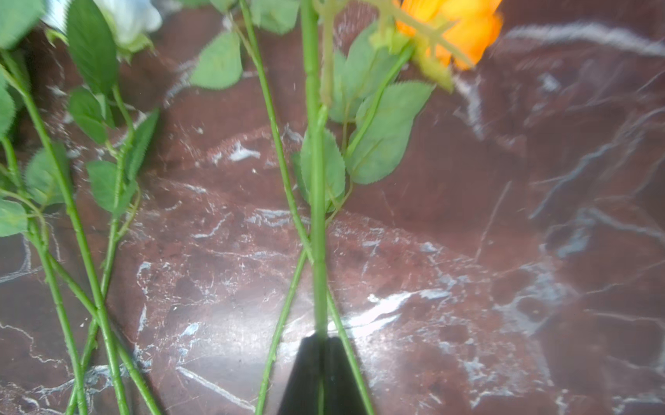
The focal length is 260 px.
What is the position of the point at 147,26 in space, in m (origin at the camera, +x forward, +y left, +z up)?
(0.200, 0.150, 0.137)

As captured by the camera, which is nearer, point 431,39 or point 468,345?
point 431,39

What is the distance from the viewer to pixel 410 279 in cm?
20.4

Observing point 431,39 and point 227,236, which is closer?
point 431,39

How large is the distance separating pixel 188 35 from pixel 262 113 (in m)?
0.09

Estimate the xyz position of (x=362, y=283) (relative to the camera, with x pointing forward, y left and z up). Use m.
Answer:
(0.206, -0.023, -0.055)

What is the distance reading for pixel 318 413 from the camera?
0.217 feet

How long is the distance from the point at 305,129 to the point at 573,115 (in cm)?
19.6

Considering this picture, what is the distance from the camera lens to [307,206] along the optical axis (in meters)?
0.21

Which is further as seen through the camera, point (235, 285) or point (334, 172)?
point (235, 285)

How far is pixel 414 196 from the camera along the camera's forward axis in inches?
8.03

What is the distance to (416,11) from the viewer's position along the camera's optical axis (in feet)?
0.54

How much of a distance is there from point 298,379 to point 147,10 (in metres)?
0.26

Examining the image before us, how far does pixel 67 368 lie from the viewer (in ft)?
0.73

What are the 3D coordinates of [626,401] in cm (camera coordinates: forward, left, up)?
(19.6, -20.2, -12.5)

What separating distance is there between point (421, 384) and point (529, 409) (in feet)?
0.25

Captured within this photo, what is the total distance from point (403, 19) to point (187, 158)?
190mm

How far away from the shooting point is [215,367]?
0.701ft

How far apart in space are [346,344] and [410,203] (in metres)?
0.11

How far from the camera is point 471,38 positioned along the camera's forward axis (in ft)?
0.55

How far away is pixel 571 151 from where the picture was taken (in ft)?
0.65
